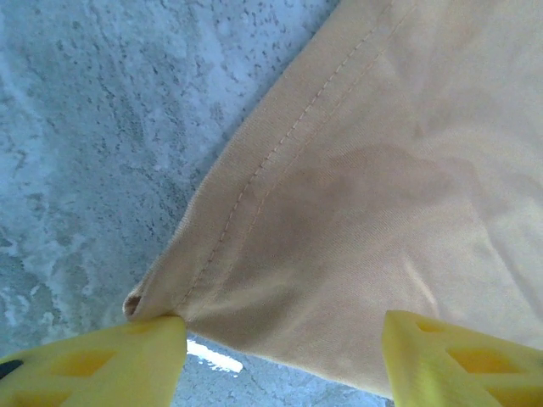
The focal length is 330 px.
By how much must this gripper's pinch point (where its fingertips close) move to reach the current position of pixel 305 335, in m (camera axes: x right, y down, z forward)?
(0.008, 0.008, 0.016)

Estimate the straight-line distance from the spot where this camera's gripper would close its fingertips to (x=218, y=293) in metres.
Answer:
0.020

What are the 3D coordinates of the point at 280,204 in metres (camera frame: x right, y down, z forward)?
(0.001, 0.000, 0.093)

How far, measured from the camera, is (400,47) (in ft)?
0.313

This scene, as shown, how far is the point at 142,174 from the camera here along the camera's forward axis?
0.251ft

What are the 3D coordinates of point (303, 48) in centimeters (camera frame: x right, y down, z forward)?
(0.7, -3.9, 8.4)

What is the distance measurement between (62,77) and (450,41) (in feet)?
0.349

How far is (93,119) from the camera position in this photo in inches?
2.74

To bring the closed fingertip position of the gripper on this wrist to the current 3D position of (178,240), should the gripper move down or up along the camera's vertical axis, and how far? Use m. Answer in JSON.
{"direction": "up", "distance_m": 0.026}

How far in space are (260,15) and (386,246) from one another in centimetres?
8.2

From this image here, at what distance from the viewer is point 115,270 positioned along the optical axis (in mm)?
80

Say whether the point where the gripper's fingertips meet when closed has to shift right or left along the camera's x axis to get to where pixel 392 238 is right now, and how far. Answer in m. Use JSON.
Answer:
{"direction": "right", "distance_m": 0.039}

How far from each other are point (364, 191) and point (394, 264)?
0.109ft

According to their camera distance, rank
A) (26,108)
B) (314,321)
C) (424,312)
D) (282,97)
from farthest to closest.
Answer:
1. (424,312)
2. (314,321)
3. (282,97)
4. (26,108)

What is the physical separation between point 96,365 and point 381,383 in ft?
0.347

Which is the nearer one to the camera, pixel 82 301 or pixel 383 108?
pixel 82 301

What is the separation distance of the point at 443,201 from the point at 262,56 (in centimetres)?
8.4

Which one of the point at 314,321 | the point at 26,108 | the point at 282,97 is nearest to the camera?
the point at 26,108

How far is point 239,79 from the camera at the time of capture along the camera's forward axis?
0.080 metres

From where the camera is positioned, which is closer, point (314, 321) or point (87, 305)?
point (87, 305)

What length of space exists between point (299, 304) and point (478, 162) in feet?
0.278

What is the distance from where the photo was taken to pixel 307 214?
9.8 cm

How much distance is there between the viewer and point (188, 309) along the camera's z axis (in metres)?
0.088

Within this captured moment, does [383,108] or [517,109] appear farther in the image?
[517,109]

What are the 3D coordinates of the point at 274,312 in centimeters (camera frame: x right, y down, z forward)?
(0.0, 3.3, 10.1)

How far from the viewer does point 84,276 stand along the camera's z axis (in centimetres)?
7.8

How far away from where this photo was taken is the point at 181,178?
0.081 m
